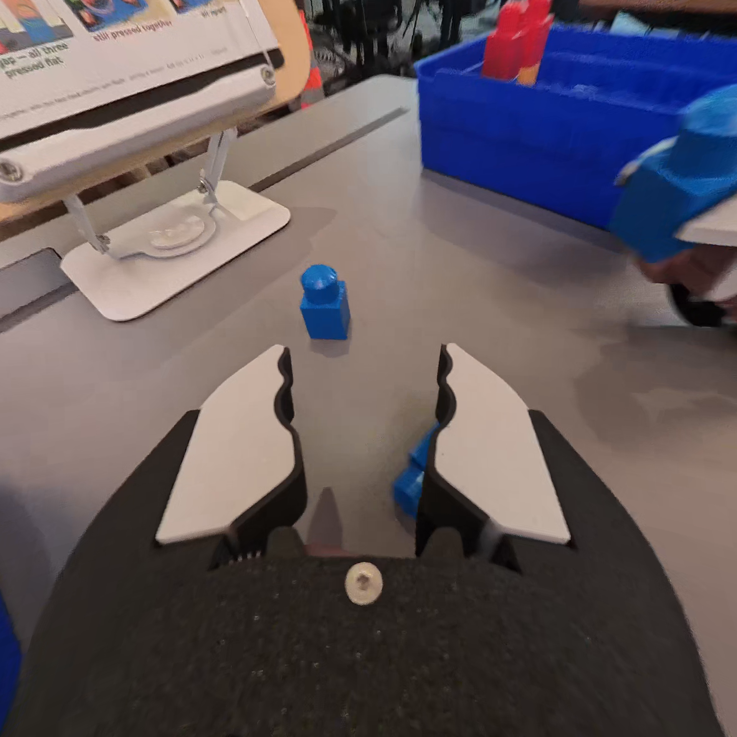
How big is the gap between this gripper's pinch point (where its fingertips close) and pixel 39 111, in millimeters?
250

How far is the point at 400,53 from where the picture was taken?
319.0 centimetres

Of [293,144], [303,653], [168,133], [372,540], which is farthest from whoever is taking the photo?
[293,144]

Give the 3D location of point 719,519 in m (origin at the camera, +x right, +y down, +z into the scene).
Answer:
(0.195, 0.084, 0.171)

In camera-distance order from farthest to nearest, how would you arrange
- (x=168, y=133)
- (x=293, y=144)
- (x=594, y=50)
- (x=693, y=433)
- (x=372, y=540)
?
(x=293, y=144) > (x=594, y=50) > (x=168, y=133) > (x=693, y=433) > (x=372, y=540)

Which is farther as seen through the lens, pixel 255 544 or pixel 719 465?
pixel 719 465

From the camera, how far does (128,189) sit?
0.442 meters

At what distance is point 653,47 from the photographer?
346 millimetres

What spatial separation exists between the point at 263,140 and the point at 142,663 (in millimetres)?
638

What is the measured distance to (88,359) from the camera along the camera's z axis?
269mm

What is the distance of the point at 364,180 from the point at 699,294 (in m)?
0.367

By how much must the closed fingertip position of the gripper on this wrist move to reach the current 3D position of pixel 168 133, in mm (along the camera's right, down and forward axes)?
(-141, -158, 77)

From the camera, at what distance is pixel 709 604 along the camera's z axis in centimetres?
15.2

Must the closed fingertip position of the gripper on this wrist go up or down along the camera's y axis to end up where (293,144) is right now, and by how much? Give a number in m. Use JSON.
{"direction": "up", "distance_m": 0.343}

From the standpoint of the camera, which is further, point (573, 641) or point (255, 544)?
point (255, 544)

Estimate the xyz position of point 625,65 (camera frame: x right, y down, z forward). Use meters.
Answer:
(0.303, -0.358, 0.365)

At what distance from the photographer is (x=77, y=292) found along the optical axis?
1.052 feet

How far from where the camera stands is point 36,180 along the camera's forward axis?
0.180m

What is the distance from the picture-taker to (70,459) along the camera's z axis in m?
0.218

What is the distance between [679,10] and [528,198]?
1.435 meters

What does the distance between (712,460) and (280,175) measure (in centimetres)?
52.8

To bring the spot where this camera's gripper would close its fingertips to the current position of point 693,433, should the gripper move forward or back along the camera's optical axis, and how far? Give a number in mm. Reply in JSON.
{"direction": "forward", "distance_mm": 55}

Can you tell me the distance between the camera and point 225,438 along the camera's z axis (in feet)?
0.262

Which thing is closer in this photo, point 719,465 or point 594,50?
point 719,465

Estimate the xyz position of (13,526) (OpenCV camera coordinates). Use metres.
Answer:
(-0.225, 0.100, 0.196)

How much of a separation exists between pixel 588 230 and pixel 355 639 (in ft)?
1.320

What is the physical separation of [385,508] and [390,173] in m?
0.418
